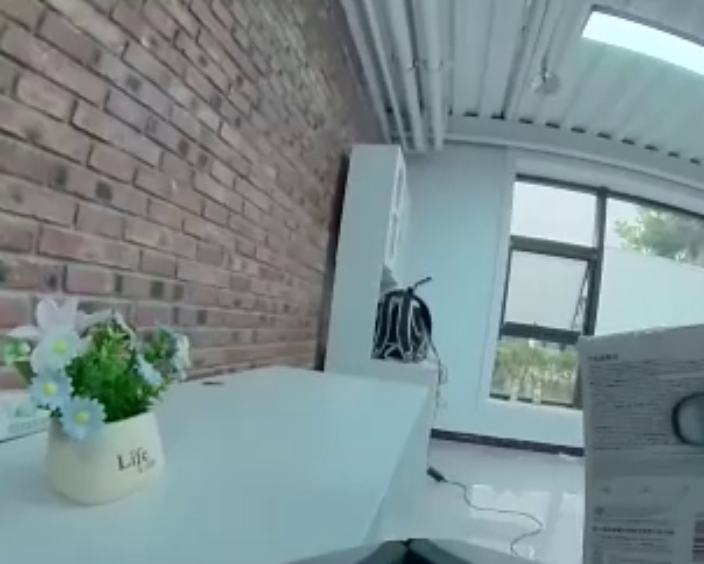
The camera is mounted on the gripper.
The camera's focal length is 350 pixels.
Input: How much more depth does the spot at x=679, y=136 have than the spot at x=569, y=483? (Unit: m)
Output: 0.53 m
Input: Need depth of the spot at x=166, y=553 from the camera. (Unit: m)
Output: 0.22 m
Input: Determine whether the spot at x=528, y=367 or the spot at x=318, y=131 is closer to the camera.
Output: The spot at x=318, y=131
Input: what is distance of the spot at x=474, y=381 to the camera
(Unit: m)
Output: 2.87 m
